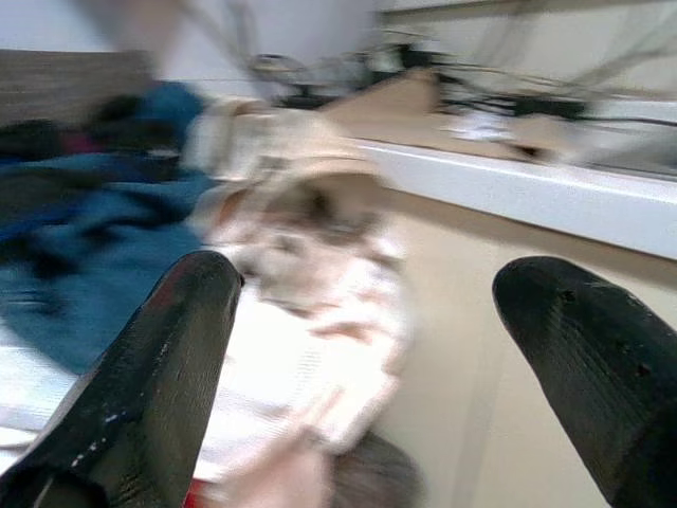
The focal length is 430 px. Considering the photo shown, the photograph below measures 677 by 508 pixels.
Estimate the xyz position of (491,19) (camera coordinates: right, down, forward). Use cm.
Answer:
(30.6, -45.7, 85.4)

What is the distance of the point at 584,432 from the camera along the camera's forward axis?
0.074m

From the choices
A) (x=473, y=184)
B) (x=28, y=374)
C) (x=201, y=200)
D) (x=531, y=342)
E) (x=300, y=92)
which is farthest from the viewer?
(x=300, y=92)

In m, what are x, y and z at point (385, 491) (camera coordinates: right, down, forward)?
(0.053, 0.271, 0.478)

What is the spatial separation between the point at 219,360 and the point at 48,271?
0.177 m

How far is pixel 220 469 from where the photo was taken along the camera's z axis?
229 millimetres

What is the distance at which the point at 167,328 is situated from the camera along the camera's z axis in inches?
2.63

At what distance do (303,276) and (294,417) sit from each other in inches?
3.50

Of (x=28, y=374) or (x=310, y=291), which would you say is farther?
(x=310, y=291)

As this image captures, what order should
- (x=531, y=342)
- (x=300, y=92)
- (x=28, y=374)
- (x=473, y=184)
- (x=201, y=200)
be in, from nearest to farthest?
1. (x=531, y=342)
2. (x=28, y=374)
3. (x=201, y=200)
4. (x=473, y=184)
5. (x=300, y=92)

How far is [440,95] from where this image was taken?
761 mm

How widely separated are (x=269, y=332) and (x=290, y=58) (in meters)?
0.714

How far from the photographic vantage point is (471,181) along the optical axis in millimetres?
355

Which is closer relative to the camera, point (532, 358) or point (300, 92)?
point (532, 358)

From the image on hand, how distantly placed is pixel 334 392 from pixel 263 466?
6.3cm

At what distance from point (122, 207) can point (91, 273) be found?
0.138 feet

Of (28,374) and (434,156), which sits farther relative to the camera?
(434,156)

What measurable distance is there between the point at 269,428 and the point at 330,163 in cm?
17.0

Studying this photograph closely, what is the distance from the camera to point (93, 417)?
0.054 m

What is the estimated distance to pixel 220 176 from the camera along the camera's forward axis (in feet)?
0.934

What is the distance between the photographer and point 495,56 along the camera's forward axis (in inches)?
33.87

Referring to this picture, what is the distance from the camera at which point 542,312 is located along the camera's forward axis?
0.084 metres

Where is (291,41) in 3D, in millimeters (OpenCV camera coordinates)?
(-93, -413, 856)
